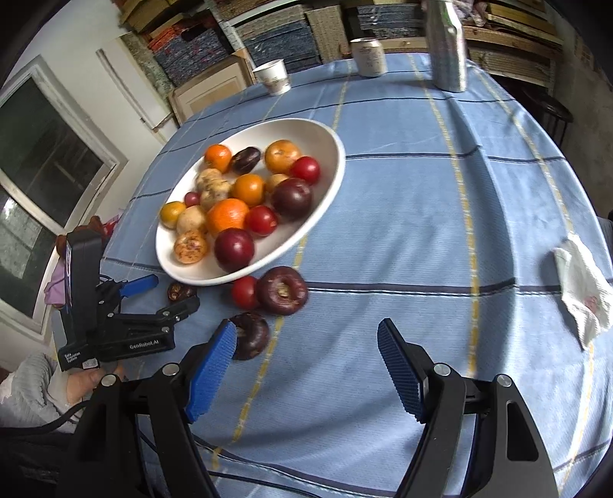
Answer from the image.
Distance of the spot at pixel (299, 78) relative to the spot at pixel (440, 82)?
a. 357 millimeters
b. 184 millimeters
a
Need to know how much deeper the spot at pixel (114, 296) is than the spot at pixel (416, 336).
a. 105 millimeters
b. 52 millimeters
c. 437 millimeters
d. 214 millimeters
b
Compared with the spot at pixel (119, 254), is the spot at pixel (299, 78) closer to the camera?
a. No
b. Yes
a
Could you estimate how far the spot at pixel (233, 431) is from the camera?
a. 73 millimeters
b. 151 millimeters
b
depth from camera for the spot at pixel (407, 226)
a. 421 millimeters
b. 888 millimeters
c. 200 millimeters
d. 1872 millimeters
c
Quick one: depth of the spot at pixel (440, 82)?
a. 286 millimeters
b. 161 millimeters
a
